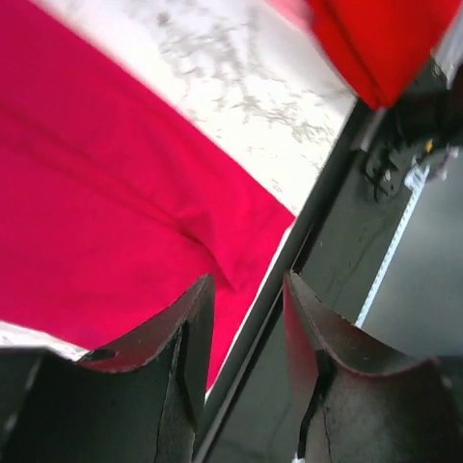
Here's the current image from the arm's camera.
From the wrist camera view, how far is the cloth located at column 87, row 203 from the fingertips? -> about 22.1 centimeters
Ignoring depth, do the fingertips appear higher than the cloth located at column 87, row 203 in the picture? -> no
